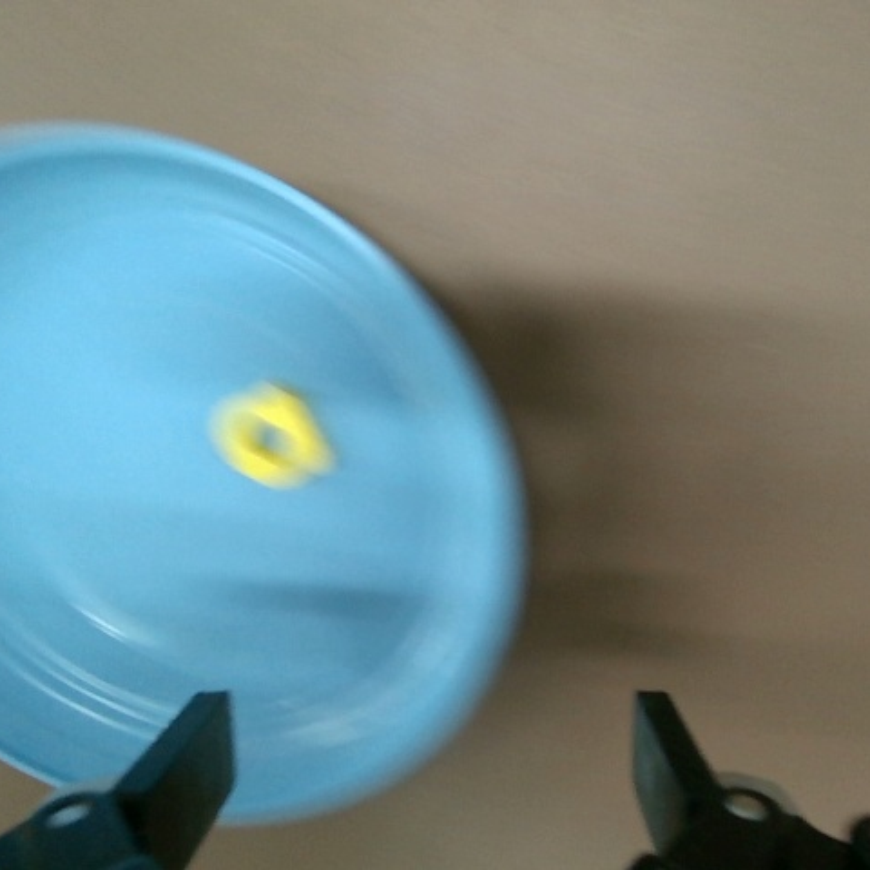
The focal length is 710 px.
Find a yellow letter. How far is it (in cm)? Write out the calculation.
Location: (272, 437)
Endpoints: (247, 391), (294, 485)
Apparent span = √((294 − 247)² + (485 − 391)²) = 105 px
Actual span ≈ 2.9 cm
Depth = focal length × actual span / apparent span = 710 × 2.9 / 105 = 19.6 cm
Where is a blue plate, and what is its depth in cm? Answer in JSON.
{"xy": [75, 270], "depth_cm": 18.2}
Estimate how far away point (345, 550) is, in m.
0.204
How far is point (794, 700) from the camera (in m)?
0.219
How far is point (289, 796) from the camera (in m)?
0.213
